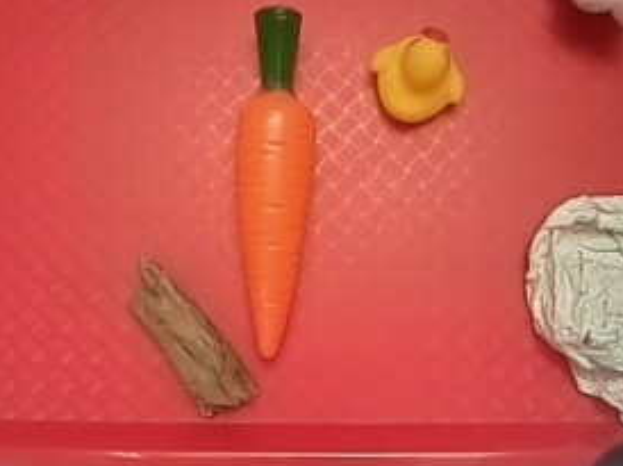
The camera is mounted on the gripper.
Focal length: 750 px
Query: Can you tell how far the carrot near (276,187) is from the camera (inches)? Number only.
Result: 10.9
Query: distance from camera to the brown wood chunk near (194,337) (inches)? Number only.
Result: 11.0
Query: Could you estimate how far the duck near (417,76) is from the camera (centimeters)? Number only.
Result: 28.4
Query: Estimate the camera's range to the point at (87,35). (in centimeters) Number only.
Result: 30.2
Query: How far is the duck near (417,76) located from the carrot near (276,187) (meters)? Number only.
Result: 0.068
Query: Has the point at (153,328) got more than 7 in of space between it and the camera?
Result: yes
